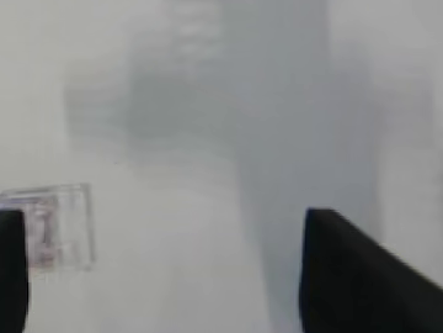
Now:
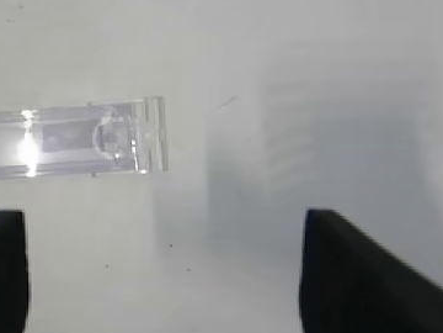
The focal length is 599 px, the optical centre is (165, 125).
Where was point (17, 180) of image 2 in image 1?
out of view
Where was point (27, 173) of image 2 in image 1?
out of view
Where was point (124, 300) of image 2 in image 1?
out of view
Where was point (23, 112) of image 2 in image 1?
out of view
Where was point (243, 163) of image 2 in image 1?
out of view
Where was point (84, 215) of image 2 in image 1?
out of view
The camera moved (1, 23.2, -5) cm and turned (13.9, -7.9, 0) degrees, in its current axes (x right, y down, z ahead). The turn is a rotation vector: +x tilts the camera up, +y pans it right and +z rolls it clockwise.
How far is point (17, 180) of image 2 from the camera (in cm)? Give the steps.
Match in image 1: out of view, so can't triangulate
Depth ~ 30.8 cm
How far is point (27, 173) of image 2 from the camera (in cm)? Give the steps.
Match in image 1: out of view, so can't triangulate
Depth ~ 30.8 cm
